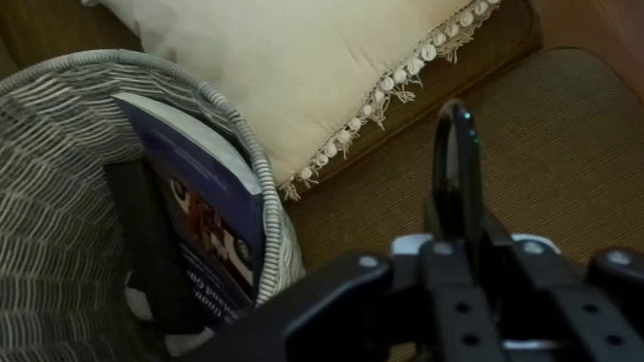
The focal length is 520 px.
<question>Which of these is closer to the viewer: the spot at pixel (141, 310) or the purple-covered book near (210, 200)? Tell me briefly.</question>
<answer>Pretty sure it's the purple-covered book near (210, 200).</answer>
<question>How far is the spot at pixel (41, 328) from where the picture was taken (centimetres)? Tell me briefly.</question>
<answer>It's about 46.9 centimetres away.</answer>
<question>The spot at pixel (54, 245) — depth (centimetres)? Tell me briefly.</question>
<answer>It's roughly 49.3 centimetres from the lens.</answer>
